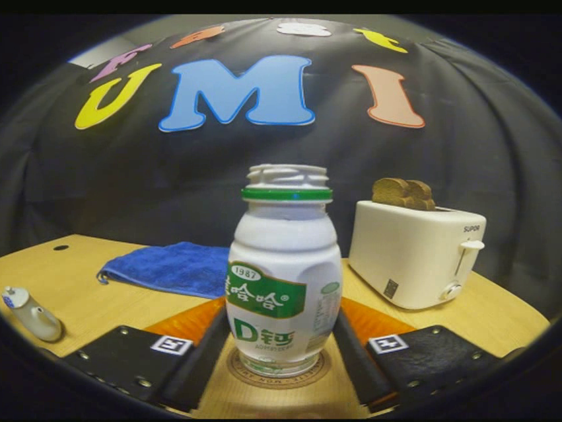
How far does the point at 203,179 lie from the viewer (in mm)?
397

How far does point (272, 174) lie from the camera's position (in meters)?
0.088

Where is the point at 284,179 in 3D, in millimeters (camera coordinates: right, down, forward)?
(2, -16, 87)

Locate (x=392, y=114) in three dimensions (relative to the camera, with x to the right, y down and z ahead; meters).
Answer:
(0.278, -0.281, 0.363)

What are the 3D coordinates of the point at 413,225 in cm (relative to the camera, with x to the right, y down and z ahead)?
(17.6, 1.5, 21.7)

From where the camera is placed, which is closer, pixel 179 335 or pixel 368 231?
pixel 179 335

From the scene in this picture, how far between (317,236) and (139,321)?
0.226 meters

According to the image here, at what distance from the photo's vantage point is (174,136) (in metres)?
0.371

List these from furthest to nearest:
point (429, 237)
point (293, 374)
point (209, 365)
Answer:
point (429, 237) → point (293, 374) → point (209, 365)

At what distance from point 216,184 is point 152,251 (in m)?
0.201

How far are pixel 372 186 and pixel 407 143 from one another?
17.4cm

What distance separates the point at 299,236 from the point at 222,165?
35.4 centimetres

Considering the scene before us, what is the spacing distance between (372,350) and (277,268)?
64mm

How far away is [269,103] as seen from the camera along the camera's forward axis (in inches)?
14.28

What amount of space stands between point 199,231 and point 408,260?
41.0cm

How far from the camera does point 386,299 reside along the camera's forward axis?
0.757ft

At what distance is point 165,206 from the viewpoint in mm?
407

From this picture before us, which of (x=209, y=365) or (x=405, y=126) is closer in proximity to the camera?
(x=209, y=365)

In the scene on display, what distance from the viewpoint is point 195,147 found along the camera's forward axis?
38.1 cm

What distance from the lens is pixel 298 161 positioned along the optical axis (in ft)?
1.289

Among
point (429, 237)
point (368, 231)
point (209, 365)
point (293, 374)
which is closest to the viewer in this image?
point (209, 365)

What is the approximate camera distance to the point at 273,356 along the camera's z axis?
0.087 meters

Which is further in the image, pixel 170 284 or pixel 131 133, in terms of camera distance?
pixel 131 133
